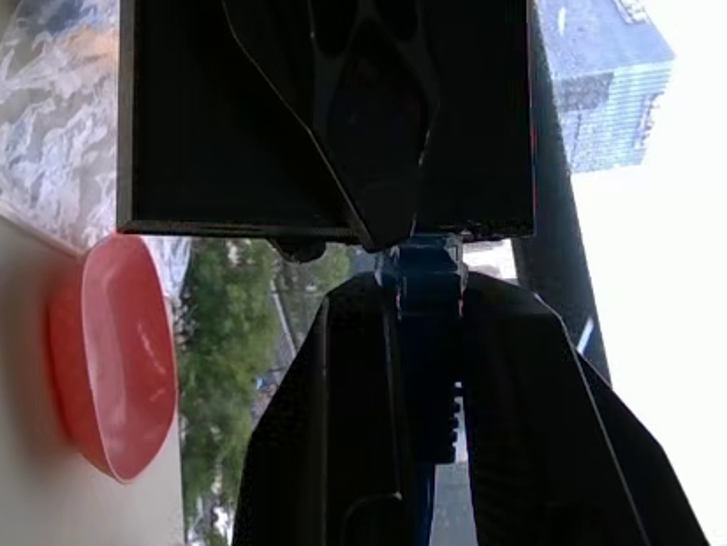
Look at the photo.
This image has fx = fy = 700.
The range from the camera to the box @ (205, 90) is 8.8 centimeters.
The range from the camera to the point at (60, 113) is 41.9 centimeters.
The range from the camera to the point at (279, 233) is 9.6 centimeters.
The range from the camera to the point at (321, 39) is 7.6 centimeters.
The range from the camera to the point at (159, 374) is 53.7 centimeters.
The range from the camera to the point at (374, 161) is 8.3 centimeters.
